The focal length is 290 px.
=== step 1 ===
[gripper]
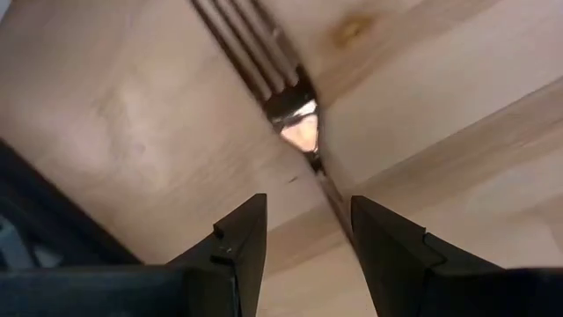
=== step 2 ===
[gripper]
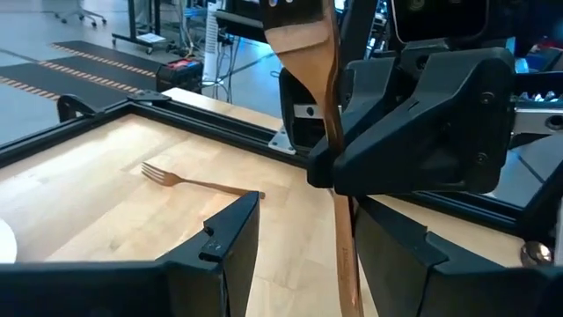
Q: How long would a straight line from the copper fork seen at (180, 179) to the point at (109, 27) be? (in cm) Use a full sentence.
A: In the real scene, the copper fork seen at (180, 179) and the point at (109, 27) are separated by 502.5 centimetres, point to point.
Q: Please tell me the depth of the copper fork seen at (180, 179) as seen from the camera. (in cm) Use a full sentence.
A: The copper fork seen at (180, 179) appears at a camera distance of 41.0 centimetres.
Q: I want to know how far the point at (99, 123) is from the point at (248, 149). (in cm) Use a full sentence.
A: The point at (248, 149) lies at a distance from the point at (99, 123) of about 26.1 centimetres.
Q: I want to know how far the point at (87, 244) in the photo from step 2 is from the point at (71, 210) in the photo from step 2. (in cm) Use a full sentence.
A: Measured point to point, the point at (87, 244) in the photo from step 2 and the point at (71, 210) in the photo from step 2 are 6.2 centimetres apart.
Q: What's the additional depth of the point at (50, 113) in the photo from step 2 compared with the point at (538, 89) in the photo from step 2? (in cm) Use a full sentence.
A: Taking the point at (538, 89) in the photo from step 2 as the reference, the point at (50, 113) in the photo from step 2 is farther away by 197.5 centimetres.
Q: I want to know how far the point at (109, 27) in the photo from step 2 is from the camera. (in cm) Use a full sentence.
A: From where the picture was taken, the point at (109, 27) in the photo from step 2 is about 426.4 centimetres away.
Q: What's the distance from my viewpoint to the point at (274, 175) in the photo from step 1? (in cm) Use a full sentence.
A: The point at (274, 175) in the photo from step 1 lies at roughly 13.6 centimetres from the camera.
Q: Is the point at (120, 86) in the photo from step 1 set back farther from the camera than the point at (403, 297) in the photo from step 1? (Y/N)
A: Y
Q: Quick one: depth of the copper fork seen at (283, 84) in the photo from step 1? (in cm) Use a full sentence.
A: Relative to the camera, the copper fork seen at (283, 84) in the photo from step 1 sits at a depth of 11.5 centimetres.
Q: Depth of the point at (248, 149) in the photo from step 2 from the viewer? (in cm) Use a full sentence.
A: The camera sees the point at (248, 149) in the photo from step 2 at a depth of 51.7 centimetres.
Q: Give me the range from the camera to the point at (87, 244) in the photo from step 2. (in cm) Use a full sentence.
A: The z-distance from the camera to the point at (87, 244) in the photo from step 2 is 29.5 centimetres.
